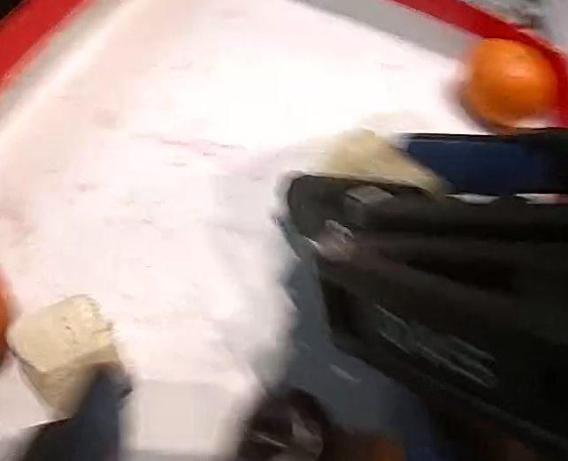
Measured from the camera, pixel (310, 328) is 155 mm away.
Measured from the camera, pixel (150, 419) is 136 mm away.
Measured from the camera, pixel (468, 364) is 66 mm away.
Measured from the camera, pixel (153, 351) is 145 mm away.
